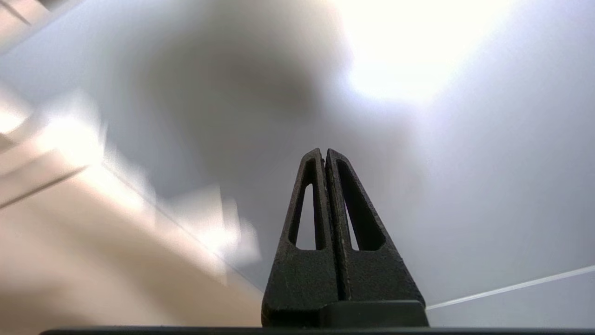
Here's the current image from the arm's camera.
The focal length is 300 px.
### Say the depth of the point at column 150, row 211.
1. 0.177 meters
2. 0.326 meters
2

